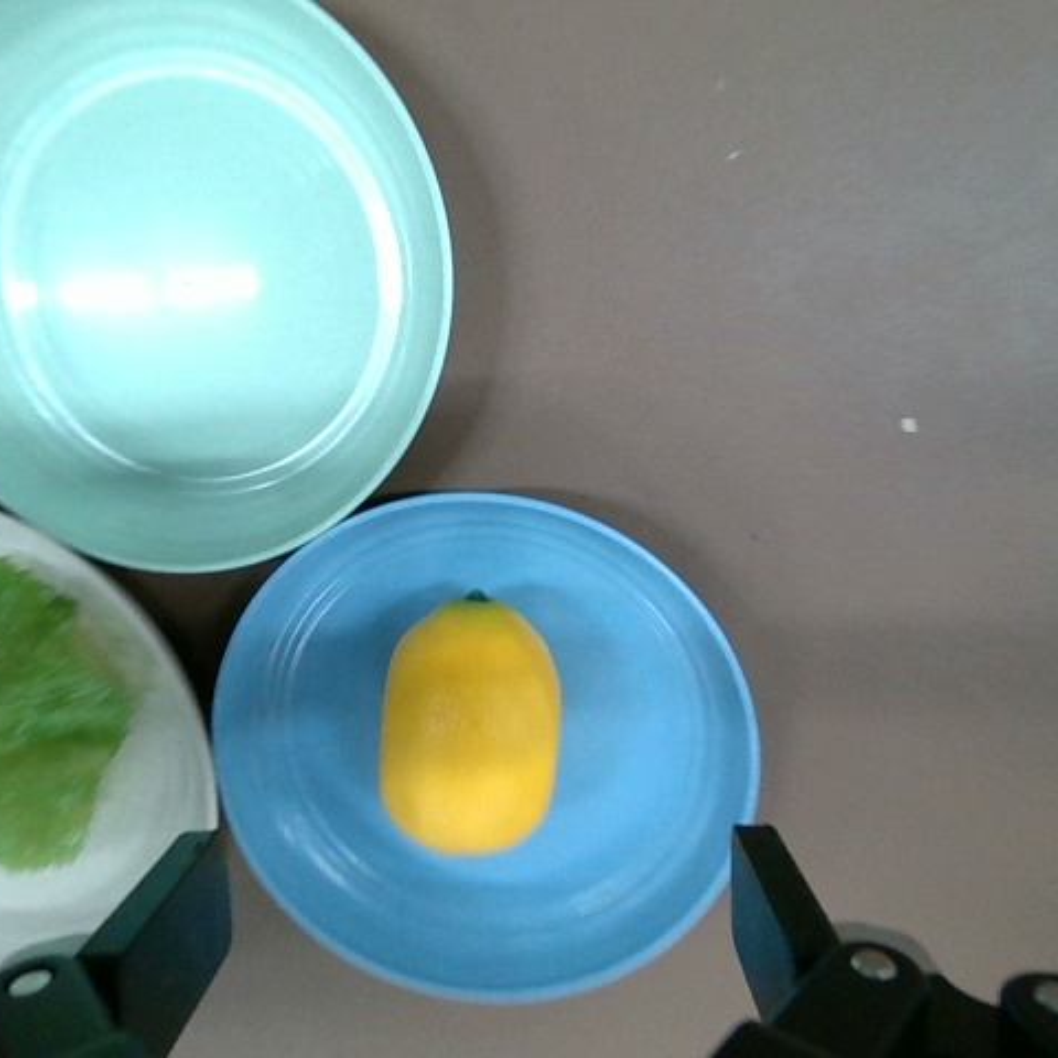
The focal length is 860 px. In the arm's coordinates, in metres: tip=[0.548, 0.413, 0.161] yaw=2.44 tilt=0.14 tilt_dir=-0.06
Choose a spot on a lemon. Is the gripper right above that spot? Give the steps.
Lemon: at (470, 739)
Going straight down, the gripper lands at: (548, 614)
Offset right in the image ≈ -0.021 m
Offset up in the image ≈ -0.027 m
Image right, in the arm's axes = (cos(yaw), sin(yaw)) = (cos(2.44), sin(2.44)) = (-0.764, 0.645)
Image up, in the arm's axes = (-sin(yaw), cos(yaw)) = (-0.645, -0.764)
Move = offset right × image right + offset up × image up = -0.021 × (-0.764, 0.645) + (-0.027) × (-0.645, -0.764) = (0.033, 0.007) m
Target = tip + move = (0.548, 0.413) + (0.033, 0.007) = (0.581, 0.420) m
Length of the move = √(0.033² + 0.007²) = 0.034 m
Lined up (within 0.02 m)? 0.034 ≥ 0.02, so no
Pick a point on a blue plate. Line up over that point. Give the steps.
Blue plate: at (543, 920)
Going straight down, the gripper lands at: (548, 614)
Offset right in the image ≈ -0.003 m
Offset up in the image ≈ -0.125 m
Image right, in the arm's axes = (cos(yaw), sin(yaw)) = (cos(2.44), sin(2.44)) = (-0.764, 0.645)
Image up, in the arm's axes = (-sin(yaw), cos(yaw)) = (-0.645, -0.764)
Move = offset right × image right + offset up × image up = -0.003 × (-0.764, 0.645) + (-0.125) × (-0.645, -0.764) = (0.083, 0.094) m
Target = tip + move = (0.548, 0.413) + (0.083, 0.094) = (0.631, 0.507) m
Length of the move = √(0.083² + 0.094²) = 0.125 m
Lined up before moving (within 0.02 m)? 0.125 ≥ 0.02, so no
